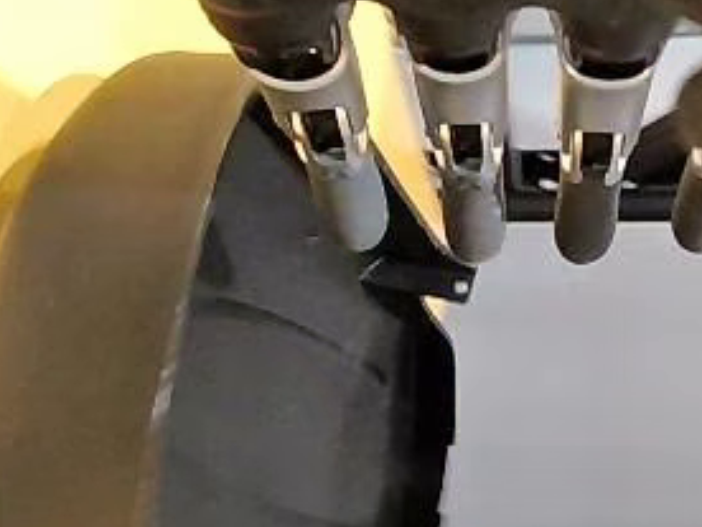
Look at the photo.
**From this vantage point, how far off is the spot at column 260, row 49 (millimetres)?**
117 millimetres or so.

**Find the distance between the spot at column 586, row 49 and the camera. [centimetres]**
11.0 centimetres.

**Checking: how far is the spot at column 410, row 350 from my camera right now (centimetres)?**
Its depth is about 37.6 centimetres.

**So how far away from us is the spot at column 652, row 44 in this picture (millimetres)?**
About 107 millimetres from the camera.

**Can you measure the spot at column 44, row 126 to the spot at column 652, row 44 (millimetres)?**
roughly 116 millimetres

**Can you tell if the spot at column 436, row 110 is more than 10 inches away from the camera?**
no

